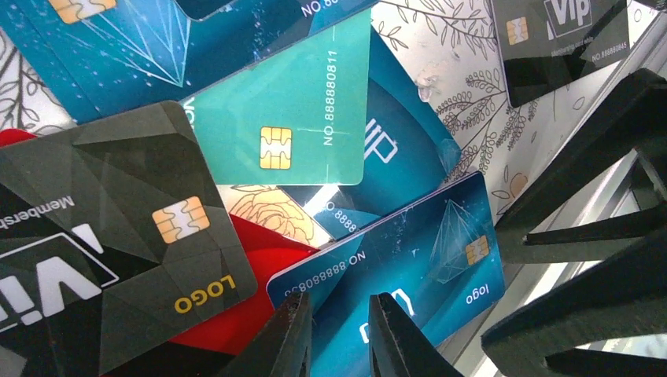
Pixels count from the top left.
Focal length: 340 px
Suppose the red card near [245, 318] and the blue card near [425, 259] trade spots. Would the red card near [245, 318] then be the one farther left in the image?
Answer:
No
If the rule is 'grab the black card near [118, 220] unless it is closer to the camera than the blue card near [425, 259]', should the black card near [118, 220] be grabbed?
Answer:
No
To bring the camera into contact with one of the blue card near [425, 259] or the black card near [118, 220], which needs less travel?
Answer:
The black card
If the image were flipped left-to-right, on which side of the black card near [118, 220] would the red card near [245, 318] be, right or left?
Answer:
Left
